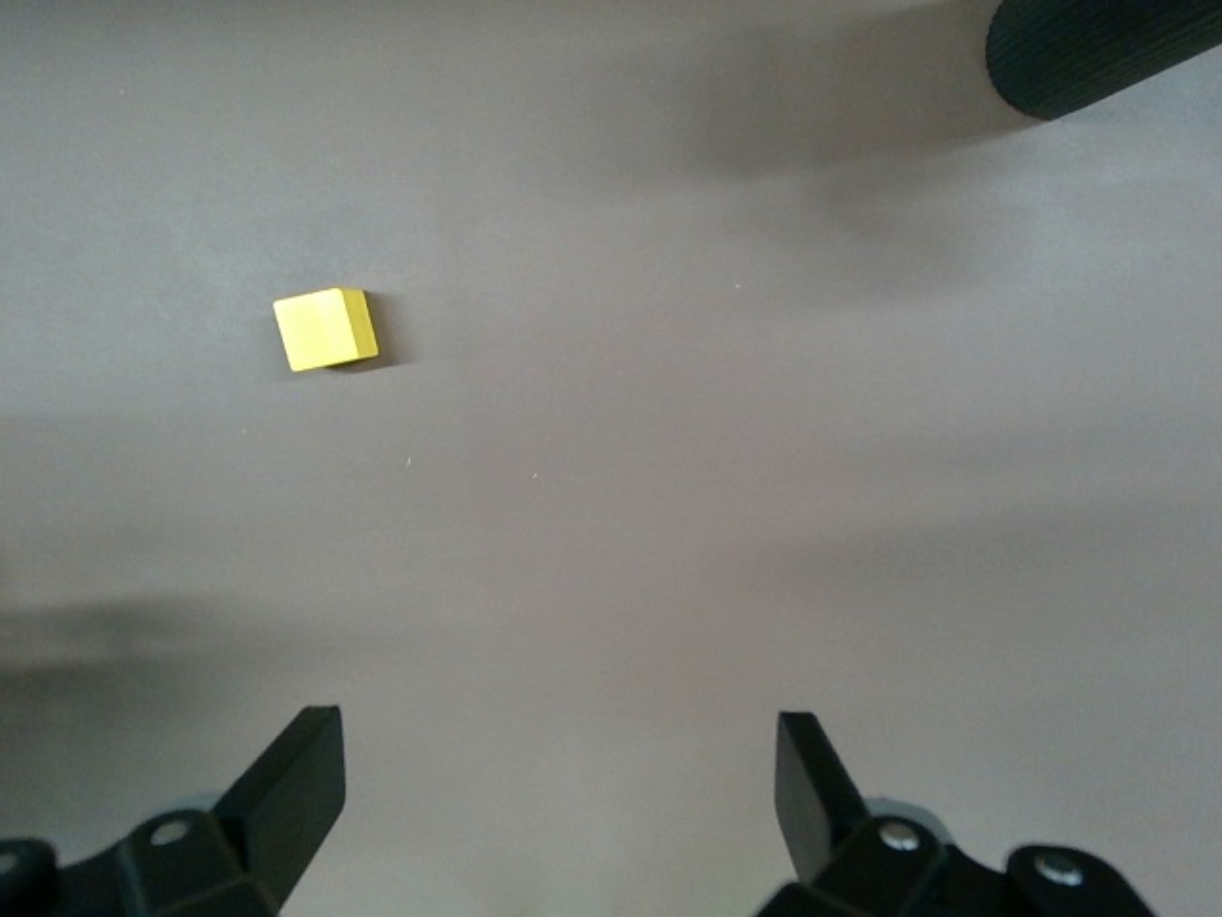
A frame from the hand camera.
> Imagine looking back at the camera from the far side of the scene. Would the cylinder located at (x=1062, y=56) be on your left or right compared to the small yellow cube located at (x=325, y=325)?
a) left
b) right
a)
> Is it wrong to say that the small yellow cube located at (x=325, y=325) sits right of the cylinder located at (x=1062, y=56) from the camera's point of view?
a) no
b) yes
b)
> If objects were handed over in order from the top of the image to the bottom, which of the small yellow cube located at (x=325, y=325) or the cylinder located at (x=1062, y=56) would be handed over last?
a) the small yellow cube
b) the cylinder
a)
